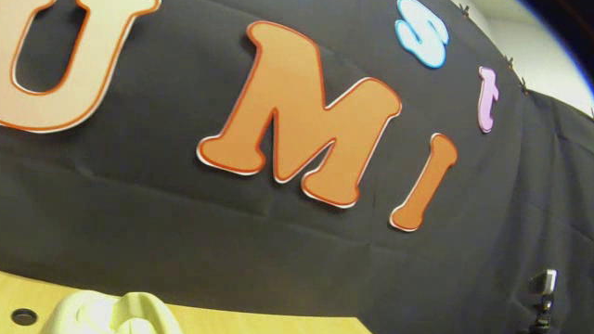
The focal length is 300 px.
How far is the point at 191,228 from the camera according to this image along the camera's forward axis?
0.50m

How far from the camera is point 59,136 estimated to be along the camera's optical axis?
0.34 metres

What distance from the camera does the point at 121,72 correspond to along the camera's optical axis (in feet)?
1.21

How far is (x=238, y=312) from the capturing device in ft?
2.08

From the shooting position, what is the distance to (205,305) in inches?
22.44

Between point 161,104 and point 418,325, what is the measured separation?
1.32 m

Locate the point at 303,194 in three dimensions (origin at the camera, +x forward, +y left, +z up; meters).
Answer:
(0.579, -0.012, -0.059)

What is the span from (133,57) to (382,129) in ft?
1.60

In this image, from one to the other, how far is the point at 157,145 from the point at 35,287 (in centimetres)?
42.7

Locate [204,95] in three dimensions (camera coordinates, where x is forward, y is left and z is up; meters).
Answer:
(0.438, 0.133, 0.131)

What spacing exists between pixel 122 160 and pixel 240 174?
20.0 centimetres

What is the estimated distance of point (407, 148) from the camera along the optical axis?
2.201ft

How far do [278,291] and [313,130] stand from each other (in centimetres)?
41.9

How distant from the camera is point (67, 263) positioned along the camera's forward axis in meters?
0.40

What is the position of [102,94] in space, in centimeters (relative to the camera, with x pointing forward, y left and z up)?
(35.7, 26.4, 13.7)

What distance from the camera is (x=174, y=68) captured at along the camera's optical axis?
40.5 cm

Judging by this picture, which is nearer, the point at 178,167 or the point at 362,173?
the point at 178,167

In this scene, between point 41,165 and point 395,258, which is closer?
point 41,165

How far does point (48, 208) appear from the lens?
35.9cm

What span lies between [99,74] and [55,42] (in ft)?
0.33

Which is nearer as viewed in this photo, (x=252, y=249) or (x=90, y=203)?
(x=90, y=203)
